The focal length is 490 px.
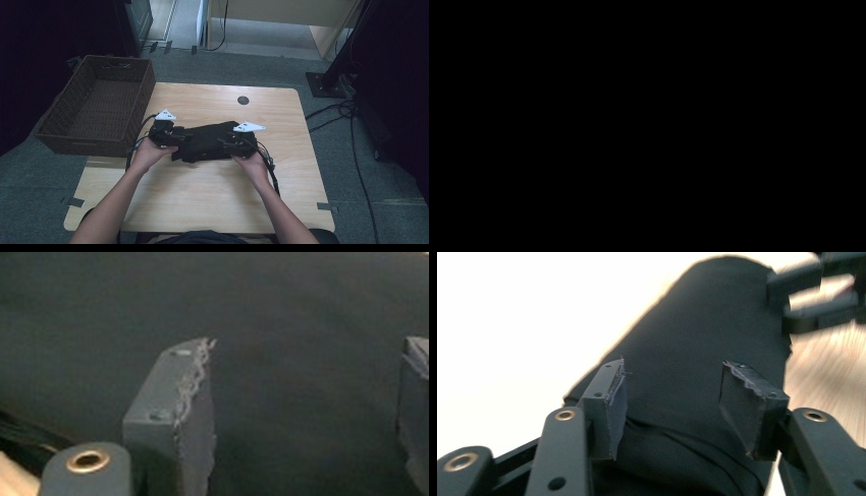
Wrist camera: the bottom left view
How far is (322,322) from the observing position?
0.489 feet

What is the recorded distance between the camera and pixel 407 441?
0.10 meters

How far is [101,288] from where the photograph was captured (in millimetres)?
179

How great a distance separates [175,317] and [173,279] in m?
0.02

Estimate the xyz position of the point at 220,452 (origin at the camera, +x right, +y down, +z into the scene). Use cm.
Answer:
(0.2, 1.8, 11.8)

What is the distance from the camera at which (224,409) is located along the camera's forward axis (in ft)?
0.42

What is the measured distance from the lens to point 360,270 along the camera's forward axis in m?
0.16

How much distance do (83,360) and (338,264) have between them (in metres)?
0.09

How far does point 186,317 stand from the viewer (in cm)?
16.9

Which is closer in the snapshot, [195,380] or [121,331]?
[195,380]

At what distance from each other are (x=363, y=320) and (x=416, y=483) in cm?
6.7

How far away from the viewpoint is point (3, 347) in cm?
16.3

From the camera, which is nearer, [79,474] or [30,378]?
[79,474]

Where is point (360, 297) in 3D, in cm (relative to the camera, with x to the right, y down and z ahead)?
(4.8, -2.5, 15.4)

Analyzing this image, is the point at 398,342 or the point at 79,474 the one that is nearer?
the point at 79,474

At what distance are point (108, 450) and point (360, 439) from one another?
0.06m

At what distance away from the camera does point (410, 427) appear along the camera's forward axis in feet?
0.31

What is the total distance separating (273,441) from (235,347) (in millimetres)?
45

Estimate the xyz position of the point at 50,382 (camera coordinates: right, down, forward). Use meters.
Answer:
(-0.046, 0.002, 0.143)

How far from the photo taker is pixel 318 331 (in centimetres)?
14.6
